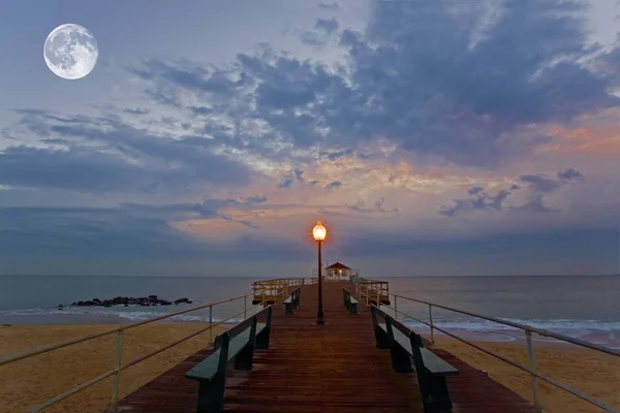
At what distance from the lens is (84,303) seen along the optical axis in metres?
58.4

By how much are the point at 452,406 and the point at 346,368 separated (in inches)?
83.5

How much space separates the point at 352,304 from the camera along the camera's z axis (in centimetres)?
1303

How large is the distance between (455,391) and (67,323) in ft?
132

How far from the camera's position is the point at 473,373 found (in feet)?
18.4

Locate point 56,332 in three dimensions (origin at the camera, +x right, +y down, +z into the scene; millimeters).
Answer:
(-17424, 8694, 24656)

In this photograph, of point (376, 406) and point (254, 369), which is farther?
point (254, 369)

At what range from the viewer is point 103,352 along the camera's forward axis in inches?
681

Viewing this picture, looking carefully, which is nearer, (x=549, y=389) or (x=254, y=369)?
(x=254, y=369)

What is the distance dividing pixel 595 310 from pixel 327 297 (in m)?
52.2

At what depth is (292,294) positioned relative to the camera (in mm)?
15656

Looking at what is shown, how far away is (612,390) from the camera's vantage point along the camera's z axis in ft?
42.3

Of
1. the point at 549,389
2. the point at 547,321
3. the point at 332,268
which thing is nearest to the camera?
the point at 549,389

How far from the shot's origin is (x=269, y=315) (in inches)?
292

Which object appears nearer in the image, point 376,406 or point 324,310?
point 376,406

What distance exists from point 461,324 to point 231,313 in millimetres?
26785

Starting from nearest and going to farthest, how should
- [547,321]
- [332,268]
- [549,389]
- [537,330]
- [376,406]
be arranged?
[537,330] < [376,406] < [549,389] < [547,321] < [332,268]

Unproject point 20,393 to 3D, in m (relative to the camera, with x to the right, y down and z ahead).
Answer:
(-9.19, 5.95, 11.38)

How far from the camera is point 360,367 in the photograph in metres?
6.04

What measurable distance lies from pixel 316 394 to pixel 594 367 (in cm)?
1808

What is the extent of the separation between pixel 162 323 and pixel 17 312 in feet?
92.9

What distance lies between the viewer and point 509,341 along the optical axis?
78.2 feet

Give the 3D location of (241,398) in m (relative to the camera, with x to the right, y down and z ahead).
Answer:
(-0.87, 2.43, 4.55)
